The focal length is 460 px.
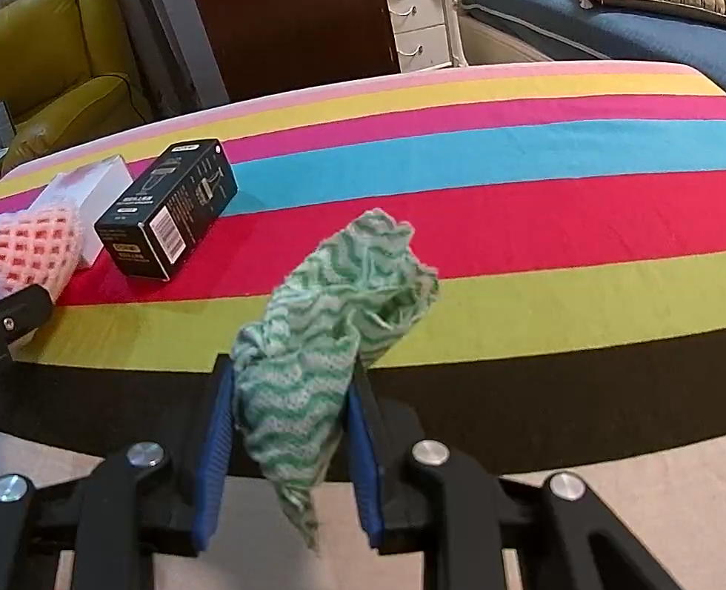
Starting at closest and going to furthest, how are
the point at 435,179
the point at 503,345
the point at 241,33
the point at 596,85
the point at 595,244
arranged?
the point at 503,345, the point at 595,244, the point at 435,179, the point at 596,85, the point at 241,33

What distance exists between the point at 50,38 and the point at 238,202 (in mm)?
1377

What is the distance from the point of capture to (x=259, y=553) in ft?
0.417

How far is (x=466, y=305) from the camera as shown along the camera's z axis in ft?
0.606

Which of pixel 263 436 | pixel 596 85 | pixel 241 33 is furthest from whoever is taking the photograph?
pixel 241 33

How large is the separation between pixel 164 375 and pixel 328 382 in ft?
0.364

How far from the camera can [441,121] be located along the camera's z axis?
29.6 cm

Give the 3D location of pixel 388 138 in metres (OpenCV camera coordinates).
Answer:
(0.019, -0.102, 0.290)

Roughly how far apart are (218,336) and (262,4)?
0.560 meters

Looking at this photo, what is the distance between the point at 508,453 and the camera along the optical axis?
0.140m

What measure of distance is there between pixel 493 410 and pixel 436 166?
15.6 cm

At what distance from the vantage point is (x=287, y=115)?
34.7 centimetres

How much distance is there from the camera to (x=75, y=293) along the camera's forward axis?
0.776 ft

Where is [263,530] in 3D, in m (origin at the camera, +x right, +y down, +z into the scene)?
(-0.029, 0.077, 0.133)

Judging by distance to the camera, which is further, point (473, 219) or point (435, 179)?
point (435, 179)

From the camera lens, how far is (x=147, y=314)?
21.4 centimetres

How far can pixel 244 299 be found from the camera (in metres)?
0.210

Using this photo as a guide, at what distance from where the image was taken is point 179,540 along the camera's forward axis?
0.208ft

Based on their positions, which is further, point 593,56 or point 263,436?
point 593,56

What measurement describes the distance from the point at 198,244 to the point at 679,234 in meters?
0.258

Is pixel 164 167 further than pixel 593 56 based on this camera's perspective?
No

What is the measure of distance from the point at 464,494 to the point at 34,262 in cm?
21.0

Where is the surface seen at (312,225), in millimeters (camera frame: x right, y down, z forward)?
(-27, -37, 240)
